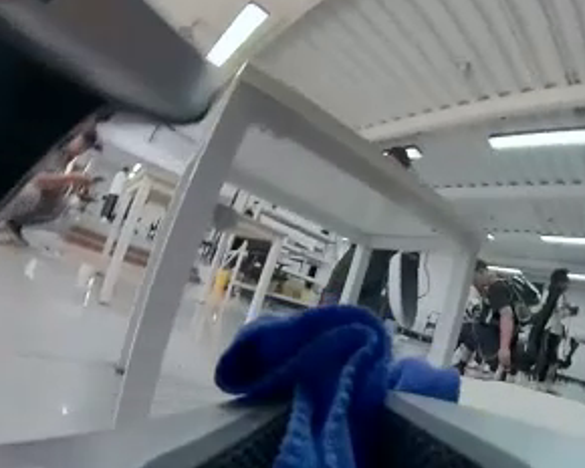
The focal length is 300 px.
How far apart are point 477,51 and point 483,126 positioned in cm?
110.2

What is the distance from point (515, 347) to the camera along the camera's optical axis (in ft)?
6.018

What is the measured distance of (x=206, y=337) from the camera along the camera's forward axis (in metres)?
1.635

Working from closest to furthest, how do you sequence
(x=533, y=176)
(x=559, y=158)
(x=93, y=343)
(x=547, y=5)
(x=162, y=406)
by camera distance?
(x=162, y=406), (x=93, y=343), (x=547, y=5), (x=559, y=158), (x=533, y=176)

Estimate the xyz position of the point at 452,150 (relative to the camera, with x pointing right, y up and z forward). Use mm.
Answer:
(2164, 1177, 3743)

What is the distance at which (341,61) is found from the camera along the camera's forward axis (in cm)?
307.0

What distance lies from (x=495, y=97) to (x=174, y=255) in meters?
3.384

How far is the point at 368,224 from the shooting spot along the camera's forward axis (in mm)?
1119

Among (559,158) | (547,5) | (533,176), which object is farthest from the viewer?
(533,176)

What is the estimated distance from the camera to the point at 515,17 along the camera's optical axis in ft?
5.557

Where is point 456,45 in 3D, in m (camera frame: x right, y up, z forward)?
(1.404, 1.718, 2.234)

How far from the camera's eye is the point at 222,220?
181.4 cm

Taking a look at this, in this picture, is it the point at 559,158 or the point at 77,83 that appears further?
the point at 559,158

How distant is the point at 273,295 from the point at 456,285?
13.688 ft

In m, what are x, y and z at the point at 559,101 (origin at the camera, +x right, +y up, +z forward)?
(2.344, 1.239, 1.993)

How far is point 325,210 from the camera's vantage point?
112.4cm

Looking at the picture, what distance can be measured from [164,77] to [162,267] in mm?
403

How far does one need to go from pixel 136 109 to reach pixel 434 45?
3.126m

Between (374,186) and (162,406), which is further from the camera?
(162,406)

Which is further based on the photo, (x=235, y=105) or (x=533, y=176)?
(x=533, y=176)

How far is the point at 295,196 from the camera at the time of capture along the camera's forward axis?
106.6 centimetres

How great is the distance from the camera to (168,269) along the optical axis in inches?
17.68

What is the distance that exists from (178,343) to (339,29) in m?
2.957
